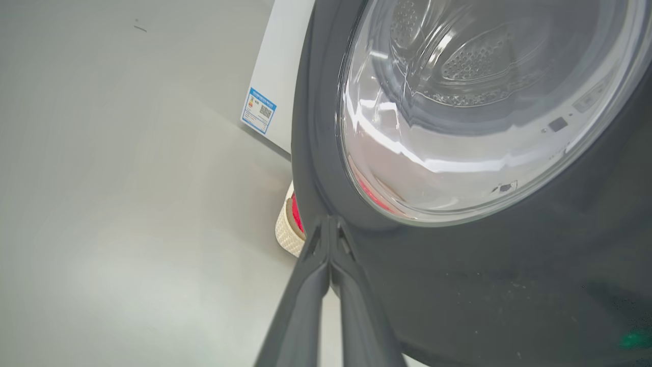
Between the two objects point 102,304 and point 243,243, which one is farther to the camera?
point 243,243

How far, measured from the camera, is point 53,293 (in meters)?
0.331

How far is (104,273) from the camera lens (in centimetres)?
36.9

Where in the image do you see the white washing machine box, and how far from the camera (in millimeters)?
(282, 61), 442 millimeters

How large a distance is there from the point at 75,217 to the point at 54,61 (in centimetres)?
29.6

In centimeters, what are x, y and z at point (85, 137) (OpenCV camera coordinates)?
(-41.7, -6.6, 41.4)

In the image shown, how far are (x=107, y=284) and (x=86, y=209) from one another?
124mm

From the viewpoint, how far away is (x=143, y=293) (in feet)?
1.271

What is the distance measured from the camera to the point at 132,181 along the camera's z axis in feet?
1.414

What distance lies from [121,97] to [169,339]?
0.446 m

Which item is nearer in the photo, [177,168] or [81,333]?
[81,333]

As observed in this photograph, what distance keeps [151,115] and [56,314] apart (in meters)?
0.356

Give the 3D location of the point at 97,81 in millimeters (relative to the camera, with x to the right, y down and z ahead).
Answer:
(-432, -177, 451)

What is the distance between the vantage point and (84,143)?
41.0 centimetres

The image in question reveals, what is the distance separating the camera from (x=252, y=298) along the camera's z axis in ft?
1.542

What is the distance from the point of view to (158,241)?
42.3 centimetres

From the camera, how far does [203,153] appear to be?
0.514 m
